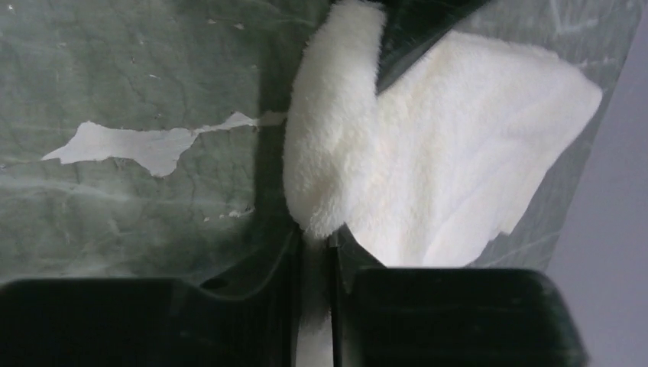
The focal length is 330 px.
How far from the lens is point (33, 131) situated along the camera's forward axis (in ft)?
0.274

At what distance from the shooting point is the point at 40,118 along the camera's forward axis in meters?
0.084

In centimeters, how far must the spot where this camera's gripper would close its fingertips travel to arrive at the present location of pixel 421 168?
6.0

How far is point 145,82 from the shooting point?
9.6 cm

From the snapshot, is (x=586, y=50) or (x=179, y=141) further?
(x=586, y=50)

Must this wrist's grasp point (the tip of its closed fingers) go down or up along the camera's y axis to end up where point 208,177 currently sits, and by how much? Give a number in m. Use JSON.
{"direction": "up", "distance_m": 0.020}

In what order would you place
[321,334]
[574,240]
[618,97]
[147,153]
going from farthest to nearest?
[574,240] → [618,97] → [321,334] → [147,153]

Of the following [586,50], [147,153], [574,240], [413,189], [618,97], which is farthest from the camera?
[574,240]

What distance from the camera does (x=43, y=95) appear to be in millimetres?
83

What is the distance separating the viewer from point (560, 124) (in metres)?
0.236

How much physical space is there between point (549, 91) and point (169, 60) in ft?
0.717

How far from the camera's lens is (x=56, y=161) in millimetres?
89

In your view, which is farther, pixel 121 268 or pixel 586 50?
pixel 586 50

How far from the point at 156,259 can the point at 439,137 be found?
137mm

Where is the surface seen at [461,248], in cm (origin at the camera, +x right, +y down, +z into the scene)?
(9.4, 4.8, 23.5)

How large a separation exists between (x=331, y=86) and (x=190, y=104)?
0.047 m

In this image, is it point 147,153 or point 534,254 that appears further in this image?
point 534,254

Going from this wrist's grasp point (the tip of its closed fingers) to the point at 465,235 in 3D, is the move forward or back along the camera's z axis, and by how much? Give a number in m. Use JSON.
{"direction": "forward", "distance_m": 0.083}

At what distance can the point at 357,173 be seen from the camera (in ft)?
0.404

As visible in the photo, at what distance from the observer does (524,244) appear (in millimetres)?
429

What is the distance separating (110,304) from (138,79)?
8.1 cm

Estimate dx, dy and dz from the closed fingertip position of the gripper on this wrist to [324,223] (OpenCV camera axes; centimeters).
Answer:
(0.4, -0.3, -2.7)

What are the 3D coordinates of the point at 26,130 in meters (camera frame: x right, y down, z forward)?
(-0.077, -0.013, 0.083)

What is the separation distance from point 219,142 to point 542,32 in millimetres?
263

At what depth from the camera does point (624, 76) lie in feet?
1.445

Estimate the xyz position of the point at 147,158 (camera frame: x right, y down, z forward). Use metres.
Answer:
(-0.057, -0.007, 0.104)

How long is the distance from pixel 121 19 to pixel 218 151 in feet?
0.154
